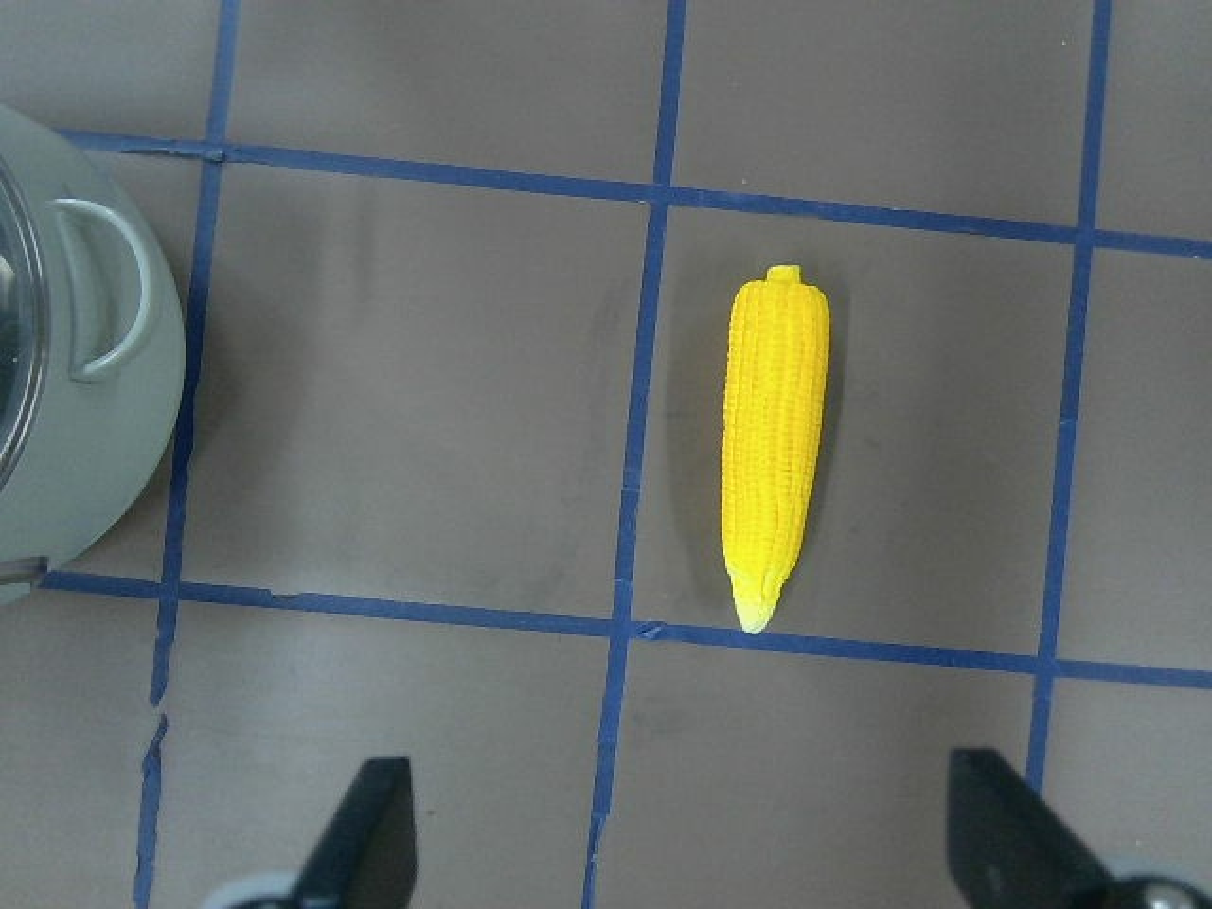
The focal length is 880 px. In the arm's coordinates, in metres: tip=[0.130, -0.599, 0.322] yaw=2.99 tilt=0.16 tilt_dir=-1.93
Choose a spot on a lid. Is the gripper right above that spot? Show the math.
Lid: pixel (23, 294)
Spot straight below the gripper: (619, 595)
Gap right in the image ≈ -0.236 m
Gap up in the image ≈ 0.139 m
Image right, in the arm's axes = (cos(yaw), sin(yaw)) = (cos(2.99), sin(2.99)) = (-0.989, 0.151)
Image up, in the arm's axes = (-sin(yaw), cos(yaw)) = (-0.151, -0.989)
Move = gap right × image right + gap up × image up = -0.236 × (-0.989, 0.151) + 0.139 × (-0.151, -0.989) = (0.212, -0.173) m
New position = tip + move = (0.130, -0.599) + (0.212, -0.173) = (0.342, -0.772) m
Distance to move = √(0.212² + (-0.173)²) = 0.274 m
Lined up (within 0.02 m)? 0.274 ≥ 0.02, so no
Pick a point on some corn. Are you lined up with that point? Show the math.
Corn: pixel (781, 313)
Spot straight below the gripper: (619, 595)
Gap right in the image ≈ 0.082 m
Gap up in the image ≈ 0.143 m
Image right, in the arm's axes = (cos(yaw), sin(yaw)) = (cos(2.99), sin(2.99)) = (-0.989, 0.151)
Image up, in the arm's axes = (-sin(yaw), cos(yaw)) = (-0.151, -0.989)
Move = gap right × image right + gap up × image up = 0.082 × (-0.989, 0.151) + 0.143 × (-0.151, -0.989) = (-0.103, -0.129) m
New position = tip + move = (0.130, -0.599) + (-0.103, -0.129) = (0.027, -0.728) m
Distance to move = √((-0.103)² + (-0.129)²) = 0.165 m
Lined up (within 0.02 m)? 0.165 ≥ 0.02, so no
